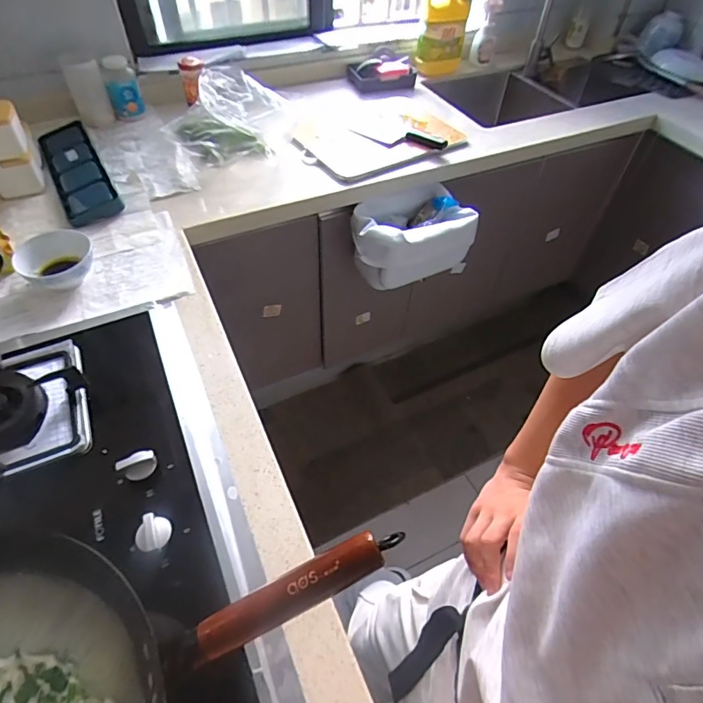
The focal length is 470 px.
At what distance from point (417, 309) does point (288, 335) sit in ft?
1.627

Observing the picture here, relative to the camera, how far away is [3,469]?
0.600 metres

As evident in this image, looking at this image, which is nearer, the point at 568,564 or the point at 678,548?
the point at 678,548

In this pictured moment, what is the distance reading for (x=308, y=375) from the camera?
1596 millimetres

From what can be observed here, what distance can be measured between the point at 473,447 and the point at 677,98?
4.314ft

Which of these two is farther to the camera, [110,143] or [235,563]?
[110,143]

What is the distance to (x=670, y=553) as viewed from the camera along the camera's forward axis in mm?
233

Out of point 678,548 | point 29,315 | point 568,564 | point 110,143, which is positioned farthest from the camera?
point 110,143

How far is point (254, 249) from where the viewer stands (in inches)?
46.17

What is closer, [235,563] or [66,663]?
[66,663]

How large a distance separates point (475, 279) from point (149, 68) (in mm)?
1217

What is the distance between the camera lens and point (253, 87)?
1081mm

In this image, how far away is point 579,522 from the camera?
29.9cm

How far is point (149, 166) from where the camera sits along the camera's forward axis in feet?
3.581

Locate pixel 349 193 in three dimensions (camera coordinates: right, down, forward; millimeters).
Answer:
(-6, -376, 1111)

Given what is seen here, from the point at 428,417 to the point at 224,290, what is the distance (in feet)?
2.717

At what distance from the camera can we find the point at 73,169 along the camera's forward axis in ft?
3.358

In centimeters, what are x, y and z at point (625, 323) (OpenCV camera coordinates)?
(17.0, -1.8, 29.0)

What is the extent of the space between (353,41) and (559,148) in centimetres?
72.4

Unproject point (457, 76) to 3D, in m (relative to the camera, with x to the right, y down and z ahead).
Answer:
(0.360, -0.932, 1.584)

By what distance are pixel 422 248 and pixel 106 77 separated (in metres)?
0.869

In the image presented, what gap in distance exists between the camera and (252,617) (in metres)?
0.356

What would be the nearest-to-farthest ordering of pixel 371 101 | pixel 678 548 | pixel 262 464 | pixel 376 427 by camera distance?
pixel 678 548 → pixel 262 464 → pixel 371 101 → pixel 376 427
